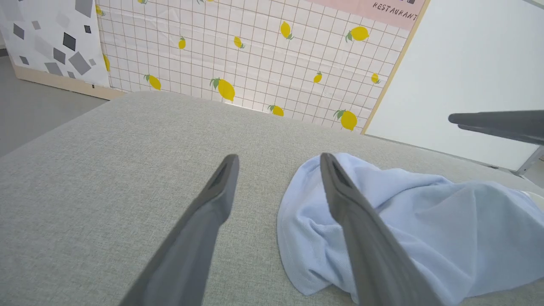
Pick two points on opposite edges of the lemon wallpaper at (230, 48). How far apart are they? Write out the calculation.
Actual size: about 125.9 cm
Edges: (98, 25), (388, 76)
Size in the image = sqrt((388 - 98)^2 + (76 - 25)^2) = 294 px
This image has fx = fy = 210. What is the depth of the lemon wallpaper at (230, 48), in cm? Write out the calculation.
Distance = focal length * actual size / size in the image = 210 * 125.9 / 294 = 89.9 cm
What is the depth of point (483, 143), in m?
1.154
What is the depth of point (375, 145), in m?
0.439
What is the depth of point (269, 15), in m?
0.791
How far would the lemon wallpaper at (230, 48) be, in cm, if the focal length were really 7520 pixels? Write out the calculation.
Distance = focal length * actual size / size in the image = 7520 * 125.9 / 294 = 3220.3 cm
